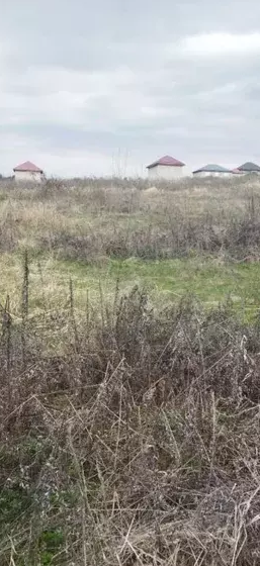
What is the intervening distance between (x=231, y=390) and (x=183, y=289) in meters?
4.13

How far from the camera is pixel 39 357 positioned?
4065 millimetres

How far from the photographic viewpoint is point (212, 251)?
10.4 meters

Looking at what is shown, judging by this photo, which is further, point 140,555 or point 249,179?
point 249,179

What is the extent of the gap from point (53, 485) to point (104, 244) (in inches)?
323

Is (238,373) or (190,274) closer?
(238,373)

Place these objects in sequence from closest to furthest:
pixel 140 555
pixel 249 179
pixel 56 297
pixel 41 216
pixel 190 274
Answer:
pixel 140 555 < pixel 56 297 < pixel 190 274 < pixel 41 216 < pixel 249 179

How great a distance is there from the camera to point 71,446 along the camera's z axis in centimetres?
257

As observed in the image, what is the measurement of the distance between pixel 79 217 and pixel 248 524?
11.6 meters

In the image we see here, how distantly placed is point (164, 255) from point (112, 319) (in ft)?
18.6

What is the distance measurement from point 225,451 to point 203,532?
796mm

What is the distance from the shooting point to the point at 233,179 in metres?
32.7

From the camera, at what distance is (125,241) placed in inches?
423

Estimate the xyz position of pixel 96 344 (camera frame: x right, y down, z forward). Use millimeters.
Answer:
(-268, 491, 4386)

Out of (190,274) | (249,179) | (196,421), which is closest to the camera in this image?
(196,421)

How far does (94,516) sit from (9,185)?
22865 mm

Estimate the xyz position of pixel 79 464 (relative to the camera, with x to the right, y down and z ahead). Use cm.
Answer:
(-25, 89, 264)

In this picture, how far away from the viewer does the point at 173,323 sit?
470 cm

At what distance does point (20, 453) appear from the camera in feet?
10.1

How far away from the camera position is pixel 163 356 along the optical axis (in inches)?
163

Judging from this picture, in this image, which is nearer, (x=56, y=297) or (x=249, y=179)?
(x=56, y=297)

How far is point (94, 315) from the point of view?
4936 mm

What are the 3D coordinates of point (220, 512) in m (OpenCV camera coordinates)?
(0.41, 1.04, 2.43)
